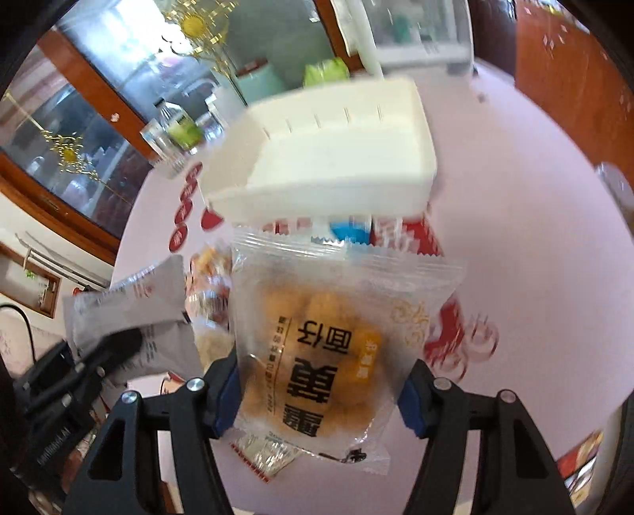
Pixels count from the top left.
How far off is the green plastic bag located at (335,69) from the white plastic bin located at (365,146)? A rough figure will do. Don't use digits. Twenty-five centimetres
